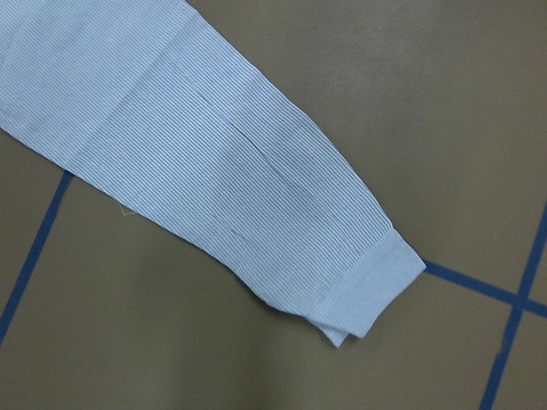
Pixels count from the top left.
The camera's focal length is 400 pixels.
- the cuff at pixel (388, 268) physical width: 4.3 centimetres
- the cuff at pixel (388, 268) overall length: 10.2 centimetres
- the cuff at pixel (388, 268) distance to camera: 33.3 centimetres
